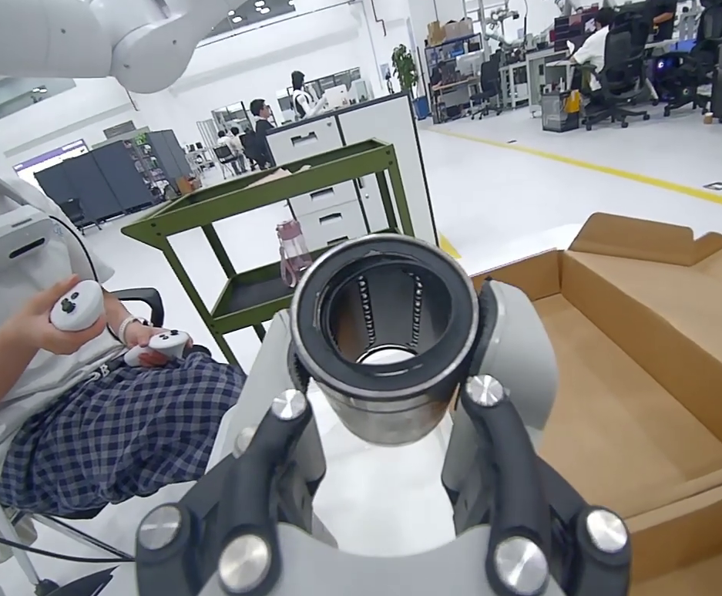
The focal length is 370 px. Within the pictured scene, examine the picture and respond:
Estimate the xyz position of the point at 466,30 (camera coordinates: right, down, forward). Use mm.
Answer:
(1482, -3860, 5183)

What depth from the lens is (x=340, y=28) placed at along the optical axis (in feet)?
17.897

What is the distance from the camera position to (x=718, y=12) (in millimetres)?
2838

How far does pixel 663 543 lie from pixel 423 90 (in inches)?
253.70

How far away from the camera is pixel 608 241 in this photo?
442 mm

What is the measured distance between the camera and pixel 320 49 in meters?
5.523

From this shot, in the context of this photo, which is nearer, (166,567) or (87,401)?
(166,567)

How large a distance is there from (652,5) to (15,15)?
16.555ft

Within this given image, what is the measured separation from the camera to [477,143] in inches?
181.26

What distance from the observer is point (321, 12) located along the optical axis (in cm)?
537.0

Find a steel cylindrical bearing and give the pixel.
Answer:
[384,329]

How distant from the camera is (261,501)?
0.225 feet

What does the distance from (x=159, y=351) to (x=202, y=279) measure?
251.8cm

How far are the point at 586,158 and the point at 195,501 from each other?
3.720 meters

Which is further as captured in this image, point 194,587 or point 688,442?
point 688,442

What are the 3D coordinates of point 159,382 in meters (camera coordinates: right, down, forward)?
(-0.305, 0.128, 0.576)

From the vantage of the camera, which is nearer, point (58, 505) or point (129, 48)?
point (129, 48)

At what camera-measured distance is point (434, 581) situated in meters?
0.054
